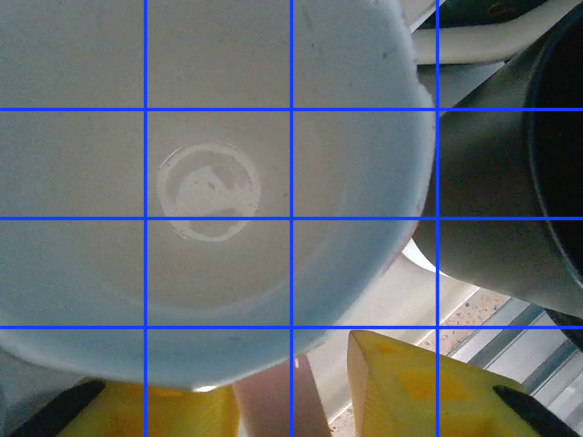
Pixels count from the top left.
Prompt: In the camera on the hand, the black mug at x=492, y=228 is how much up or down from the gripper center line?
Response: up: 2.8 cm

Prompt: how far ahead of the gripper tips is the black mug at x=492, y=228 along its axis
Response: 1.5 cm

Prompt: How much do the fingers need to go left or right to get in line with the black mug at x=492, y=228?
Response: right: 5.2 cm

